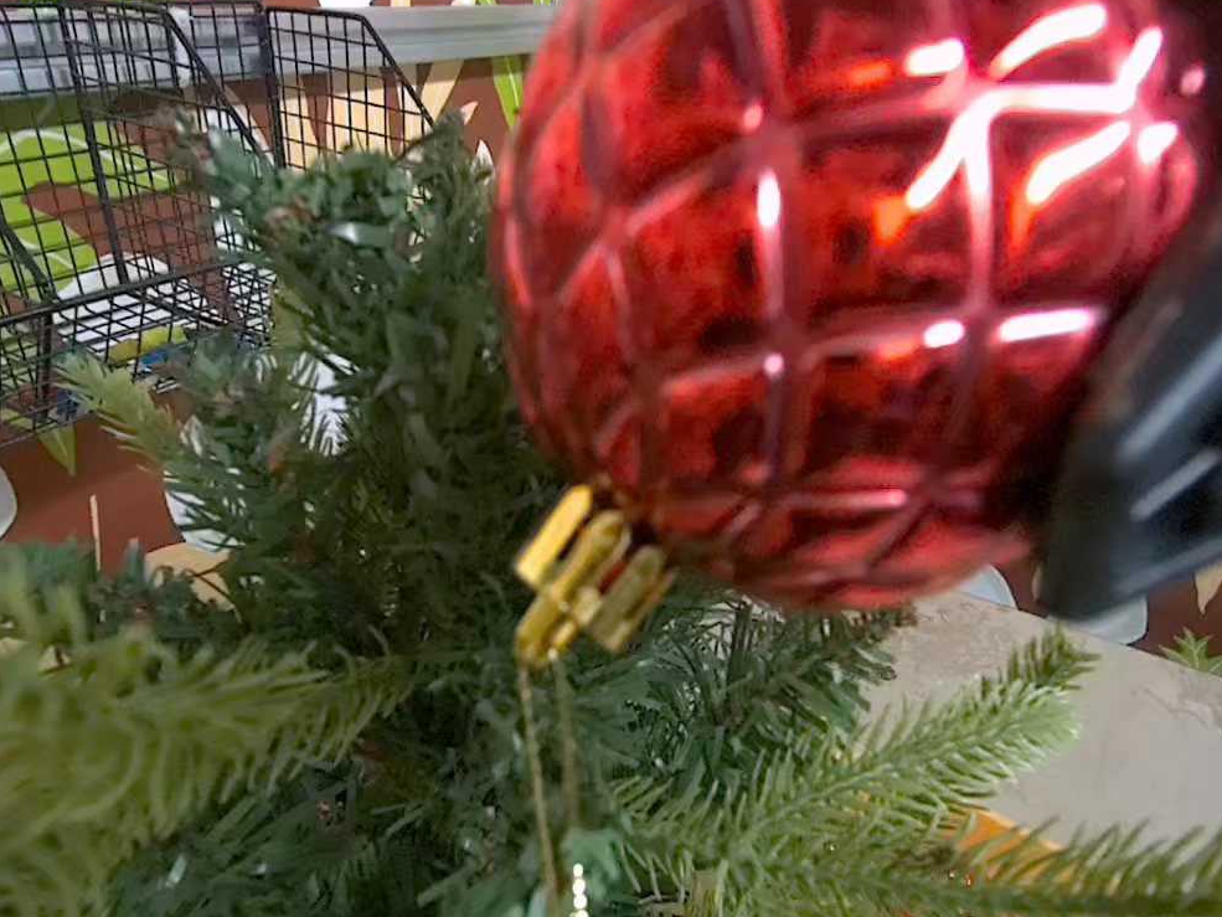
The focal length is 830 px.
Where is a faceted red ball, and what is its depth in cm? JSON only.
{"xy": [845, 183], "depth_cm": 4.7}
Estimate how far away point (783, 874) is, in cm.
16.1
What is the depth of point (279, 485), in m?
0.144
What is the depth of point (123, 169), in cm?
44.1
